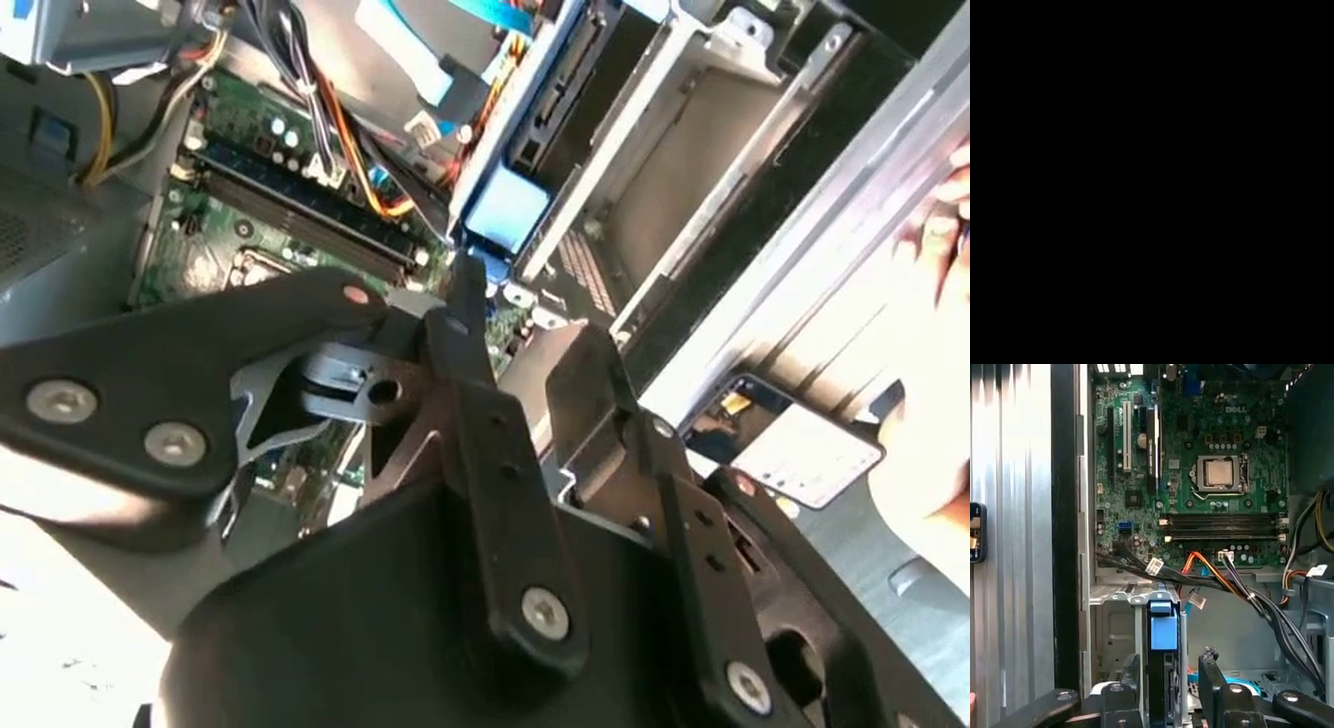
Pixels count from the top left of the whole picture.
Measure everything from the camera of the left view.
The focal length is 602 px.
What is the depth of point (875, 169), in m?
0.370
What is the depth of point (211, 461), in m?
0.067
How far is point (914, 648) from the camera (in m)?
1.953
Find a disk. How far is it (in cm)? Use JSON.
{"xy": [508, 205], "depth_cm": 22.6}
